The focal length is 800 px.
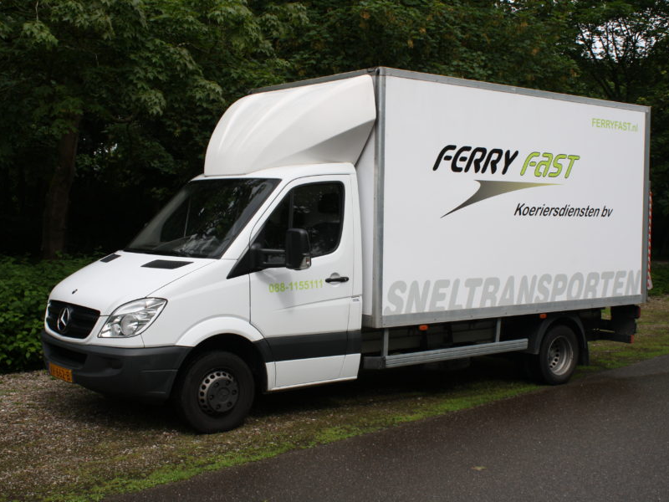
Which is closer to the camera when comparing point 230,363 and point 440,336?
point 230,363

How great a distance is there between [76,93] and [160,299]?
5204 millimetres

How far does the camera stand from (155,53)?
1025 cm

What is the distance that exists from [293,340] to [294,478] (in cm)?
162

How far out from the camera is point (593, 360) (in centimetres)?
1086

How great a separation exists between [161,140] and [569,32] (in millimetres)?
11786

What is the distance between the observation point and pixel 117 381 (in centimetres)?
629

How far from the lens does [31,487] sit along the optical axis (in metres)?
5.43

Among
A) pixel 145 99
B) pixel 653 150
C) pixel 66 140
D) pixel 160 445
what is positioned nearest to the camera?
pixel 160 445

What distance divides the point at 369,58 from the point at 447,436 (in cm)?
985

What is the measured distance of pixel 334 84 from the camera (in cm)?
740

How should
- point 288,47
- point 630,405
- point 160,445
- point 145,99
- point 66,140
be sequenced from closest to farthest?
point 160,445
point 630,405
point 145,99
point 66,140
point 288,47

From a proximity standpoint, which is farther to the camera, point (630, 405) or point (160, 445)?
point (630, 405)

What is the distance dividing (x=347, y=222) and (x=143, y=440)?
2572 millimetres

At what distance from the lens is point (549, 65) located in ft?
57.6

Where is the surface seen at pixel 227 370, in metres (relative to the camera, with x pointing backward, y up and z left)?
(-6.73, -1.01, 0.91)

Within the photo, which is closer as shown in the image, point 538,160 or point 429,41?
point 538,160

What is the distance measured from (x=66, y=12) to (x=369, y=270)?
4.69 m

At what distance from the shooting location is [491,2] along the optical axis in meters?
18.4

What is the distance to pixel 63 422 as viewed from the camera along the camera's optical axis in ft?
23.2

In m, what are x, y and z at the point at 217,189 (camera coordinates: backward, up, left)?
(-7.40, 0.57, 1.09)

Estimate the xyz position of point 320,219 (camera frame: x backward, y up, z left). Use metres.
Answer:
(-7.20, 0.28, 0.12)

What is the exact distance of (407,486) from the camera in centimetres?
547
